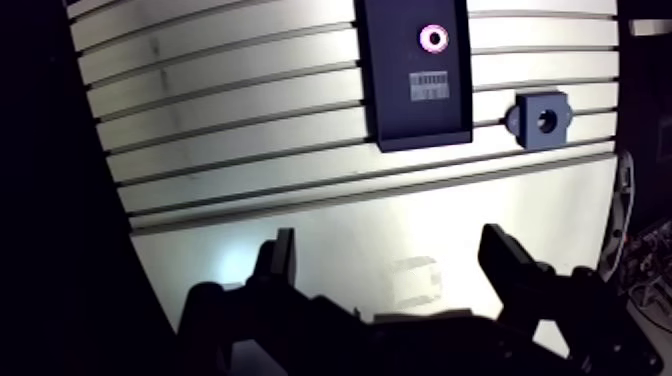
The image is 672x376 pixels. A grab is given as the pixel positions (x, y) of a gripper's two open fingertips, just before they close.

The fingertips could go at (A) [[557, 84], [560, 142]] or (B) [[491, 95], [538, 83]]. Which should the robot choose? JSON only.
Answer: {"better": "A", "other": "slips"}

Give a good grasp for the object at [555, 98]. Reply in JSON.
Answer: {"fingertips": [[497, 131], [543, 116]]}

